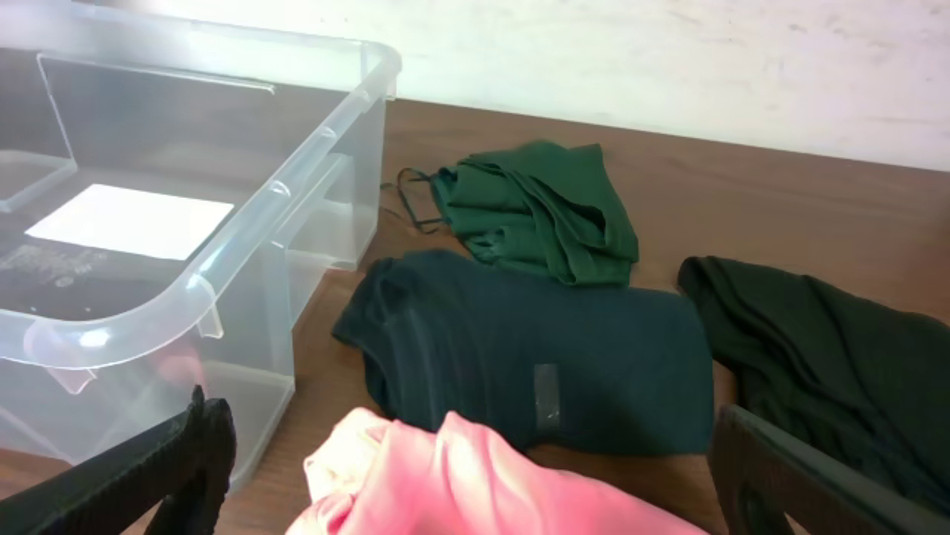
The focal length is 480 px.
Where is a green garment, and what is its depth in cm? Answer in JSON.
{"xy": [529, 205], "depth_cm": 34.8}
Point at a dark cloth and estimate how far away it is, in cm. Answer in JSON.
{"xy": [572, 366], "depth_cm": 26.0}
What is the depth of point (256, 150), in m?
0.383
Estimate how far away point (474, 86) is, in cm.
59.7
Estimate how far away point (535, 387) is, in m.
0.251
